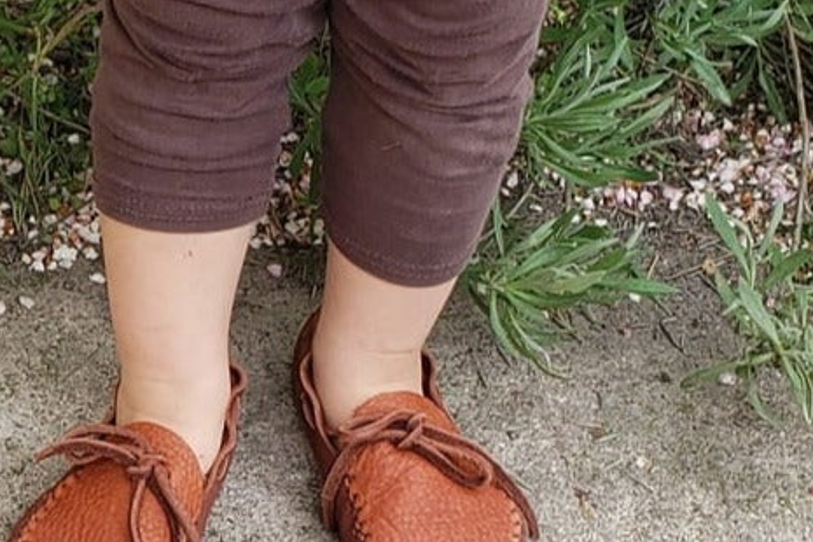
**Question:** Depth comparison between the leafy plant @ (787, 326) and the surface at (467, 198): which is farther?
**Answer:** the leafy plant @ (787, 326)

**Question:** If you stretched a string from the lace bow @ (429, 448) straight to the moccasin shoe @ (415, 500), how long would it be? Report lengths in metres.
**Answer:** About 0.021 m, straight-line.

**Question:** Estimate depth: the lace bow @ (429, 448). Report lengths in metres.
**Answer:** The depth is 0.845 m.

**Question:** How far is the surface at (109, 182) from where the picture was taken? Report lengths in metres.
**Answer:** The camera is 0.776 m from the surface at (109, 182).

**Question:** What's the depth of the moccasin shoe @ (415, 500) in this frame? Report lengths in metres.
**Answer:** 0.839 m from the camera.

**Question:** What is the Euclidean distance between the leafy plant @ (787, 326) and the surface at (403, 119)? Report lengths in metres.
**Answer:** That's roughly 0.225 m.

